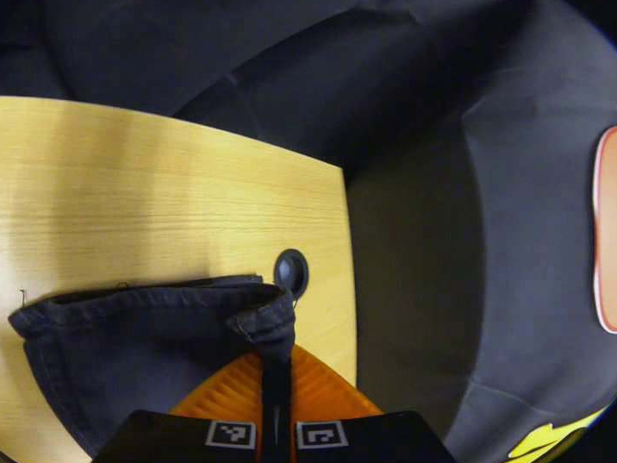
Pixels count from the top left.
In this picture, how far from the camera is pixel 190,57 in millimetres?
333 mm

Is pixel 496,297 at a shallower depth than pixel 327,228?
yes

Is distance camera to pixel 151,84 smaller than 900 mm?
yes

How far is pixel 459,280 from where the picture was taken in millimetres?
271 mm

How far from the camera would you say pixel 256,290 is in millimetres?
162 mm

